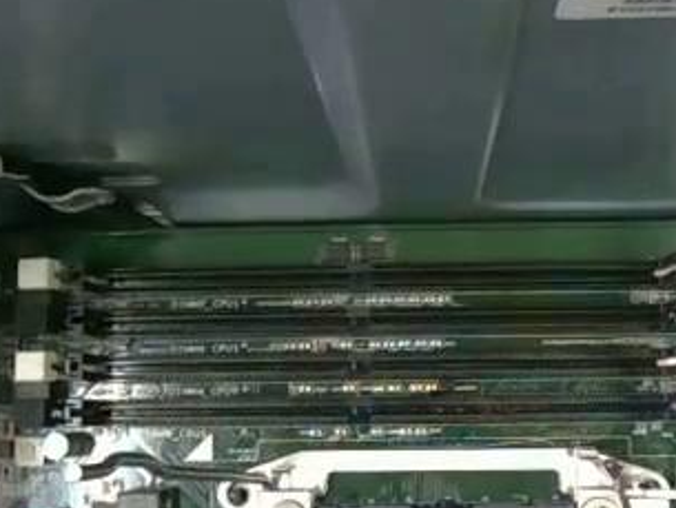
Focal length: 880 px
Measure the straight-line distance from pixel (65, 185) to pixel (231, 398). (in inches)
2.3 inches
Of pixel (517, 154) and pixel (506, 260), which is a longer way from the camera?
pixel (506, 260)
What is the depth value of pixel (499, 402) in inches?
7.8 inches
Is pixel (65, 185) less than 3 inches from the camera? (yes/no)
no
